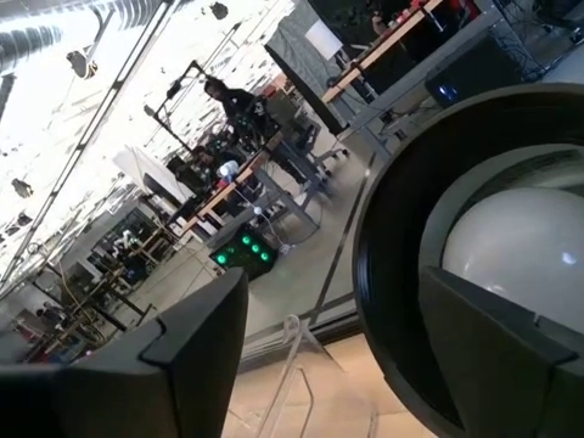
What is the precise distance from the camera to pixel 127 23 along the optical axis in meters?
3.78

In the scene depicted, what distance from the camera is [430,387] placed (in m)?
0.13

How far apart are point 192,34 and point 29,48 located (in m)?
1.85

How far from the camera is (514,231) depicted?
0.404 feet

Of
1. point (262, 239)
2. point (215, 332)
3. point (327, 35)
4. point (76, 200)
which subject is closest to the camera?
point (215, 332)

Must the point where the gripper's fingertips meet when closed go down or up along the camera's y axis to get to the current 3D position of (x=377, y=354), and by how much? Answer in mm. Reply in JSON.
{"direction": "down", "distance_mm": 30}

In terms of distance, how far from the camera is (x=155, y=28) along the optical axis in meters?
4.34

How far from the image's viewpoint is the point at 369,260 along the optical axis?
0.497ft

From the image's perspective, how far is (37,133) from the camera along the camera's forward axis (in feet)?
14.51

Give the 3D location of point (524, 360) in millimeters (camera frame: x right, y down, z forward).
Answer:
(38, 23, 63)

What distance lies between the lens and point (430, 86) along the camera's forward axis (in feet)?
8.51

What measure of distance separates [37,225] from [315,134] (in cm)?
351.9

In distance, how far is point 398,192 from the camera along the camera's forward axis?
154 millimetres

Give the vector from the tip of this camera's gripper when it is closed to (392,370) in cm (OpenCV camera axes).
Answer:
(2.1, 3.4, 2.4)

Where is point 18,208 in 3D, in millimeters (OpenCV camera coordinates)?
(-3246, -124, 4742)

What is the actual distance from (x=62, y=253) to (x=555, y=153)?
5647 millimetres

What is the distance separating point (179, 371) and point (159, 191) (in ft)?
15.69

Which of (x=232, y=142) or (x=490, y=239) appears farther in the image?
(x=232, y=142)

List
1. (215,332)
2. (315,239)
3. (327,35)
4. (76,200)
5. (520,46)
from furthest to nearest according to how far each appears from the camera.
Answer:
(76,200)
(315,239)
(327,35)
(520,46)
(215,332)

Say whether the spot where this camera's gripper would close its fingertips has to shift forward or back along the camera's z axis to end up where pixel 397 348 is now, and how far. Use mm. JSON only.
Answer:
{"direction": "forward", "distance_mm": 31}

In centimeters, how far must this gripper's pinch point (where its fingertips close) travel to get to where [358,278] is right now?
4.2

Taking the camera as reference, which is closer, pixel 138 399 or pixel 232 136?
pixel 138 399

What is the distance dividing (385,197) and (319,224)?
3510 millimetres

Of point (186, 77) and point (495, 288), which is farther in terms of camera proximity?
point (186, 77)

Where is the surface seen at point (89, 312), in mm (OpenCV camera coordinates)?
(-2566, 1179, 5056)

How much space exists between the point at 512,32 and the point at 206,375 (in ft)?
9.85

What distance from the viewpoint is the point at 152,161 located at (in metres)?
4.62
